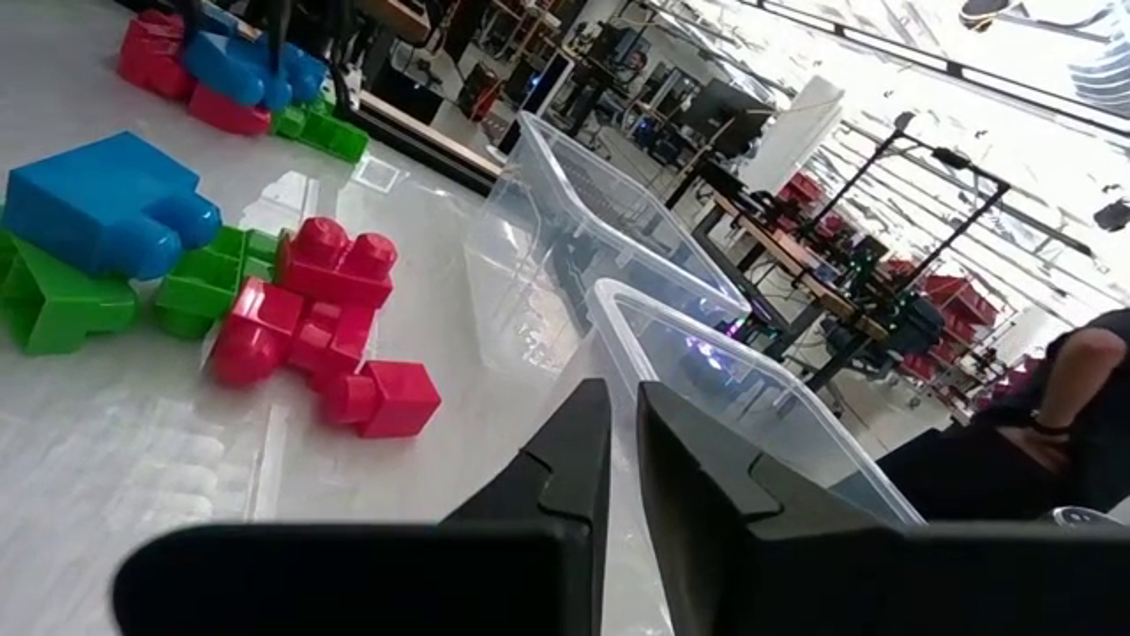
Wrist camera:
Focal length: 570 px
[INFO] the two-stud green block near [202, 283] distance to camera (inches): 11
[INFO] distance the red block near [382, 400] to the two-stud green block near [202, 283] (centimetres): 11
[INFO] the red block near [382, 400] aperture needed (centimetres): 4
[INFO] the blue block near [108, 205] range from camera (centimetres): 24
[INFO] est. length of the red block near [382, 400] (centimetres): 6
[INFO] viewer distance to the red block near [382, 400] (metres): 0.31
